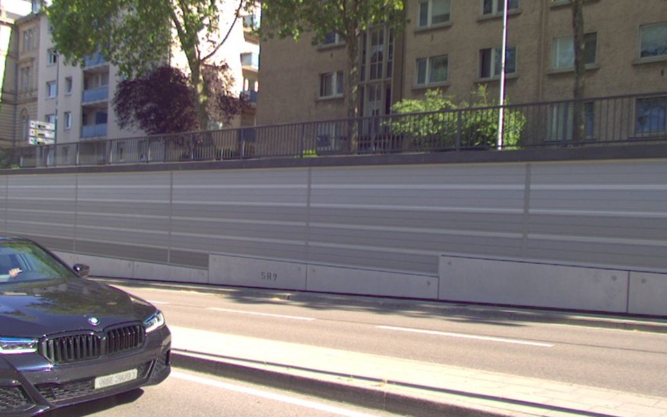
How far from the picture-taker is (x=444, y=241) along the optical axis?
15.0m

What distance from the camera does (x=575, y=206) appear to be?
13.3m

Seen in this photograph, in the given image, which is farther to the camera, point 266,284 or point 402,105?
point 402,105

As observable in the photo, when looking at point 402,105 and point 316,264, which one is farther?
point 402,105

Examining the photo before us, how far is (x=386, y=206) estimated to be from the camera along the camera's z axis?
16.0 meters

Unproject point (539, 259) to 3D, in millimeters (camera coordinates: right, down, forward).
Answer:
(4246, 1024, 13684)

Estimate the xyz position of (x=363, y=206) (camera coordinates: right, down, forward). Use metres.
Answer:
(0.75, -0.03, 16.46)

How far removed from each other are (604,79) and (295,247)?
15913 mm

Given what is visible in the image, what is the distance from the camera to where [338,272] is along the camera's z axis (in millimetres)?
16777

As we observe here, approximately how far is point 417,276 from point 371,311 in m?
1.52

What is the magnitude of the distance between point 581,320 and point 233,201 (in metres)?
10.6

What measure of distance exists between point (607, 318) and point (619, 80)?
1646 cm

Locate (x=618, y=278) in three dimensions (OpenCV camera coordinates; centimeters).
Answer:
(541, 130, 1270)

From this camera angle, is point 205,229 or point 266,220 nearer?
point 266,220

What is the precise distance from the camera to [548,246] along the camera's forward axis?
1360cm

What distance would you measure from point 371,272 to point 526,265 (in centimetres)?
394

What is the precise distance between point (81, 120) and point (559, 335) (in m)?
48.6

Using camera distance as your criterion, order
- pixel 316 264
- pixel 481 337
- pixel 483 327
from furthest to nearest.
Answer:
pixel 316 264, pixel 483 327, pixel 481 337

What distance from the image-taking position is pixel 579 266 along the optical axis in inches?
519

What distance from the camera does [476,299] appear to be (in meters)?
14.5

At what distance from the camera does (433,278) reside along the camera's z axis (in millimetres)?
15284

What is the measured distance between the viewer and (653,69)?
25.6 metres

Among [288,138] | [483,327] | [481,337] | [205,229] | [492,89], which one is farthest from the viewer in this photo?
[288,138]
